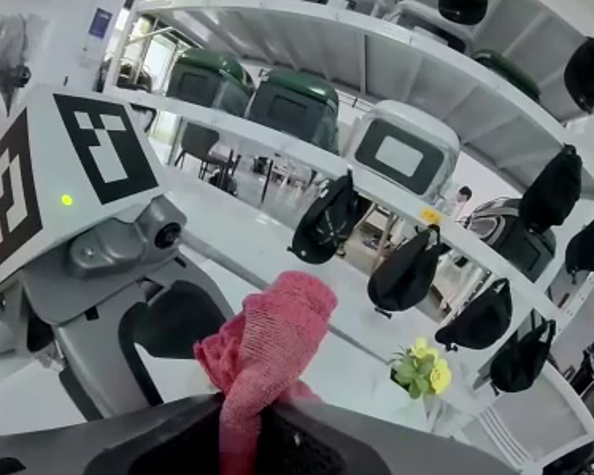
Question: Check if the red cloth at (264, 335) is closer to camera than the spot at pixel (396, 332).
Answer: Yes.

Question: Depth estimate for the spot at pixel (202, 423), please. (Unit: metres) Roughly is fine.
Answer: 0.07m.

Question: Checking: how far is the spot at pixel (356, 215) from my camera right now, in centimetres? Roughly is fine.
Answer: 69cm.

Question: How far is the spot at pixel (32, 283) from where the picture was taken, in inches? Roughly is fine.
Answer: 2in.

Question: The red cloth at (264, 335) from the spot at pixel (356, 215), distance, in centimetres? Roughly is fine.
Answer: 63cm.

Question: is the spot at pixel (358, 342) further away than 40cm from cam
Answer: Yes.

